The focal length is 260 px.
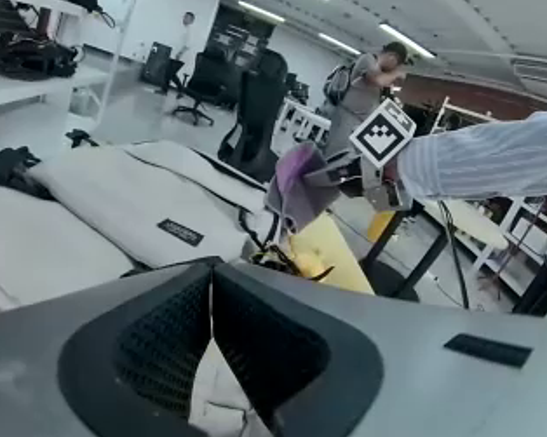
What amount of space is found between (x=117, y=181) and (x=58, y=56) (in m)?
1.370

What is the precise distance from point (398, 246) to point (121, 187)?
3.153 meters

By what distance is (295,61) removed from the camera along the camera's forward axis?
15.088 ft

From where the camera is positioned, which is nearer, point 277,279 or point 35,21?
point 277,279

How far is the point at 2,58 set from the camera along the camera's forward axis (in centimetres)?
61.0

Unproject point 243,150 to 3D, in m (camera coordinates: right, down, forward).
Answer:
(-0.186, -0.427, 1.643)

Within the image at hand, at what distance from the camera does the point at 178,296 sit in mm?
86

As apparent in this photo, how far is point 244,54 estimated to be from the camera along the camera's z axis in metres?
4.264

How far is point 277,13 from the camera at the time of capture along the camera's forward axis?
4069 millimetres

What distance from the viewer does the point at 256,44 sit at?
4.205m

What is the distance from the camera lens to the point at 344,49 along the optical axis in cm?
461.9

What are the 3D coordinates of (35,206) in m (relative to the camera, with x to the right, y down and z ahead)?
(-0.200, 0.003, 0.172)

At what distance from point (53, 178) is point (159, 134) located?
2.683m

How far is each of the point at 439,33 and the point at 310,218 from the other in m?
5.010

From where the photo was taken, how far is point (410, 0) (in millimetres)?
2886

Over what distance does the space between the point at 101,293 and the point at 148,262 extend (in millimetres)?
146

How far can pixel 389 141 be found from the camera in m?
0.374

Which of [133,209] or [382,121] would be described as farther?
[382,121]

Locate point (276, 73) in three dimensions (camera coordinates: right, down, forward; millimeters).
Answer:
(46, -822, 1384)

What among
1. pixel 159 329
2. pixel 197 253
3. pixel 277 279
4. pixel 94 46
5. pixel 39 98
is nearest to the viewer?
pixel 159 329

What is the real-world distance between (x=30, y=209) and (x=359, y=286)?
50.3 centimetres

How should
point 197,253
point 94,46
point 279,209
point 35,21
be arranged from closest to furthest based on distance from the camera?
1. point 197,253
2. point 279,209
3. point 35,21
4. point 94,46
